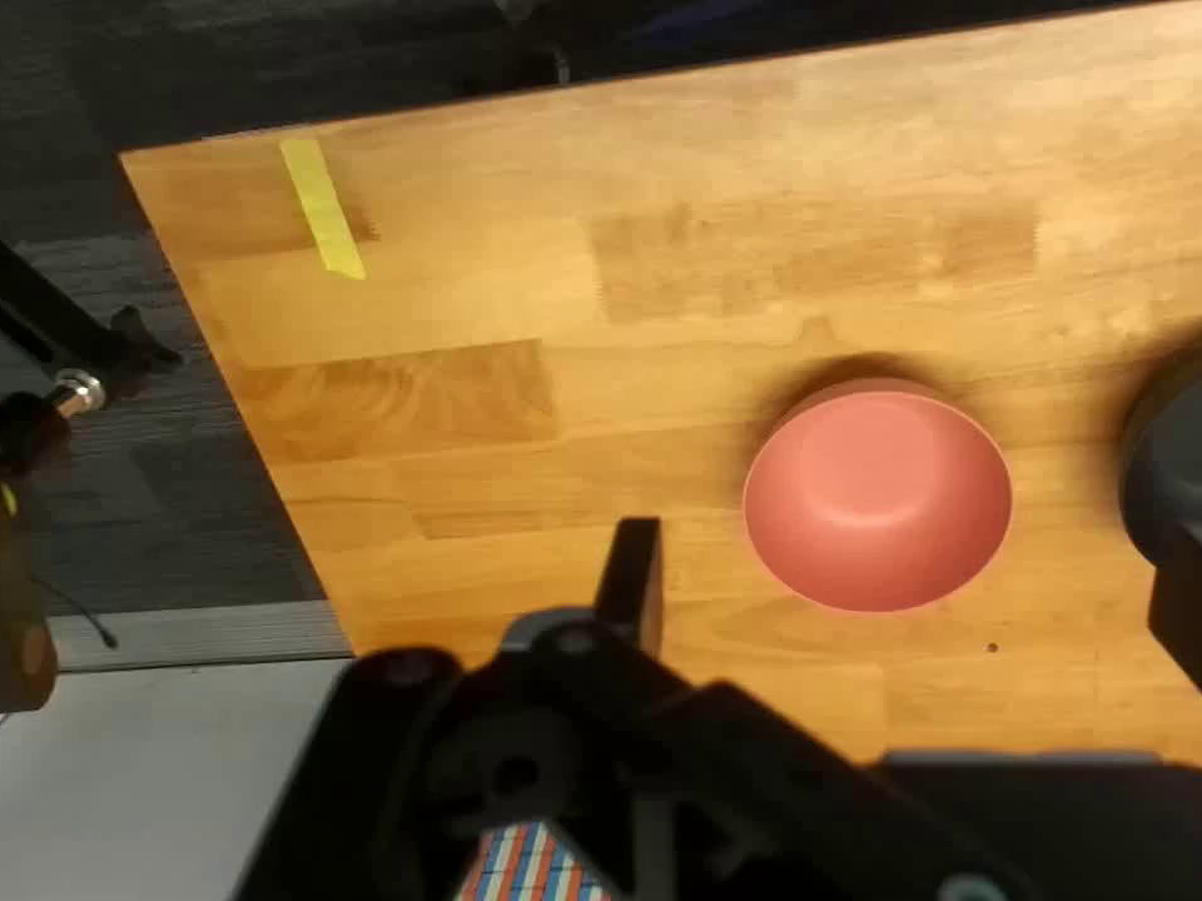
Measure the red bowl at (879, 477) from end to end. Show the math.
Actual size ≈ 17.2 cm
Edge pixels: (777, 426), (976, 575)
Size in pixels = √((976 − 777)² + (575 − 426)²) = 249 px
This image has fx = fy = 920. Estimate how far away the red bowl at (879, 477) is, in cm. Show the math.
Depth = focal length × actual size ÷ size in pixels = 920 × 17.2 ÷ 249 = 63.6 cm
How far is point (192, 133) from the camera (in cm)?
141.2
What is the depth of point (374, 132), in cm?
55.0
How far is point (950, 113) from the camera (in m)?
0.521
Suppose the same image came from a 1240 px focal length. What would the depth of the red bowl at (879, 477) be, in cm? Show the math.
Depth = focal length × actual size ÷ size in pixels = 1240 × 17.2 ÷ 249 = 85.7 cm
